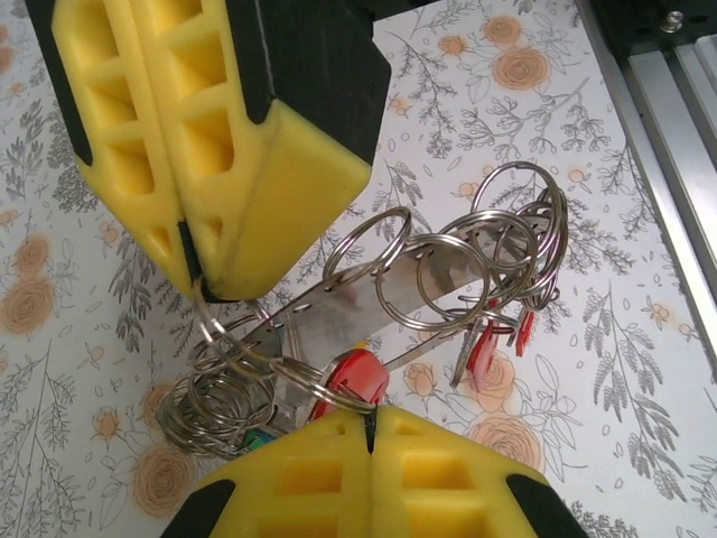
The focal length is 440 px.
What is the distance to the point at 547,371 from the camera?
0.239 metres

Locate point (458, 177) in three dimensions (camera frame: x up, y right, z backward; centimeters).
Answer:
(6.2, 6.5, -29.2)

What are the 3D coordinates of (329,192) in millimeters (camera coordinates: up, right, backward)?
(15, -6, -85)

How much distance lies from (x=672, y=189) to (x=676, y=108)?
0.204 feet

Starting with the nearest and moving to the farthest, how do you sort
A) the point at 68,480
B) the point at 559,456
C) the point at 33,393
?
the point at 559,456 → the point at 68,480 → the point at 33,393

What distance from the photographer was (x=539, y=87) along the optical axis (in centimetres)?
30.6

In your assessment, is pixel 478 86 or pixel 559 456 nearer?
pixel 559 456

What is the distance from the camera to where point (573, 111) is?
29.4 centimetres

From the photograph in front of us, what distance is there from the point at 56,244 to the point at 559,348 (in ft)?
1.192

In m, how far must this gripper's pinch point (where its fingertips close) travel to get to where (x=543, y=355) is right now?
0.179

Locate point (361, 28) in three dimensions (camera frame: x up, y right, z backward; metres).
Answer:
(0.051, 0.000, -0.091)

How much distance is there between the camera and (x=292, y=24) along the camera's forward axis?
0.228 feet

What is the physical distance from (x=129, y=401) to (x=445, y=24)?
0.358 meters

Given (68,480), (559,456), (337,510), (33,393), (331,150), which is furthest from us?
(33,393)

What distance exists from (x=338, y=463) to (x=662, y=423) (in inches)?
8.77

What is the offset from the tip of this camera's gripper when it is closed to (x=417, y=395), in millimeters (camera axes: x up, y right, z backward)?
(-37, 29, -153)

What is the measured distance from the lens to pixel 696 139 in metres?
0.272

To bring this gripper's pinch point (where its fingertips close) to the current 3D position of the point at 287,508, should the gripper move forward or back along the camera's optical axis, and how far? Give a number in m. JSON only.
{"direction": "back", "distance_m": 0.035}

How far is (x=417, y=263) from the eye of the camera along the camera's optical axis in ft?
0.418

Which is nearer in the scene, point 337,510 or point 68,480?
point 337,510

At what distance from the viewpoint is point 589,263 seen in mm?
256

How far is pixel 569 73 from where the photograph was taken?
0.306 metres

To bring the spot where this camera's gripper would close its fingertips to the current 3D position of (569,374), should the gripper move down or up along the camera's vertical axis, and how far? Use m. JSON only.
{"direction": "down", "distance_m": 0.023}

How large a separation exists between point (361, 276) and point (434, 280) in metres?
0.024

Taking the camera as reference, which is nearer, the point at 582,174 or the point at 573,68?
the point at 582,174

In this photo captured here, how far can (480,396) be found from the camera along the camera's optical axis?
240 mm
